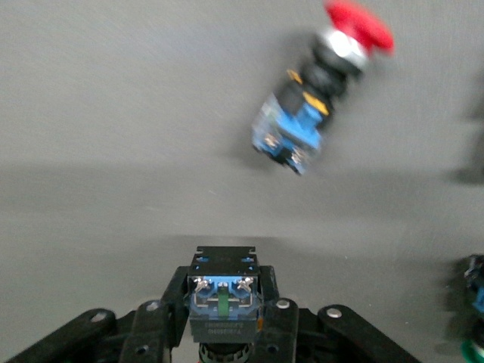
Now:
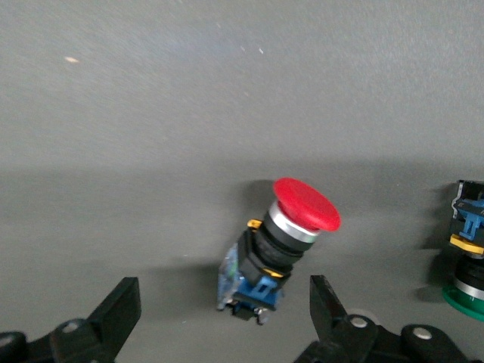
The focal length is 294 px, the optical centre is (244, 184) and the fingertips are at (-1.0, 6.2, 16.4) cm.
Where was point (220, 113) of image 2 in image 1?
out of view
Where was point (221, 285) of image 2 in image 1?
[257, 133]
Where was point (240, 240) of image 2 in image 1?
[278, 87]
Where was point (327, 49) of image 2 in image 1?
out of view
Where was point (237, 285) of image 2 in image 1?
[278, 119]
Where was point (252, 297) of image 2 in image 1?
[293, 135]
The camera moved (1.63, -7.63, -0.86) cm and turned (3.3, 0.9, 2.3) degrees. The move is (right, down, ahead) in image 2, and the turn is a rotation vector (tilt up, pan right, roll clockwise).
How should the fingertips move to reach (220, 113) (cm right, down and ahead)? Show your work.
Match in image 1: out of view, so can't triangulate
Depth by eye ≈ 16.9 cm
Right of the camera = (x - centre x) · depth / focal length = (220 - 244) · 16.9 / 294 = -1.4 cm
Down from the camera = (y - centre y) · depth / focal length = (113 - 184) · 16.9 / 294 = -4.1 cm
Offset = (right, down, depth) - fingertips = (-1.4, -4.1, 16.9) - (-1.0, 6.2, 16.4) = (-0.4, -10.3, 0.5) cm
Between the fingers? no
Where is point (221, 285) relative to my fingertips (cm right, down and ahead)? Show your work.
Match in image 1: (257, 133)
Lens distortion: small
Corrected for the turn = (257, 133) rotated by (-3.3, -0.9, -2.3) degrees = (251, 150)
Parallax in y = 150 - 285 = -135 px
Pixels from centre = 150 - 184 = -34 px
Depth = (focal length · move down - pixels from centre · move ahead) / parallax = (294 · (-7.63) - (-34) · (-0.86)) / (-135) = (-2243.22 - 29.24) / (-135) = -2272.46 / (-135) = 16.8 cm
Right of the camera = (x - centre x) · depth / focal length = (221 - 244) · 16.8 / 294 = -1.3 cm
Down from the camera = (y - centre y) · depth / focal length = (285 - 184) · 16.8 / 294 = 5.8 cm
Offset = (right, down, depth) - fingertips = (-1.3, 5.8, 16.8) - (-1.0, 6.2, 16.4) = (-0.3, -0.4, 0.4) cm
Between the fingers? yes
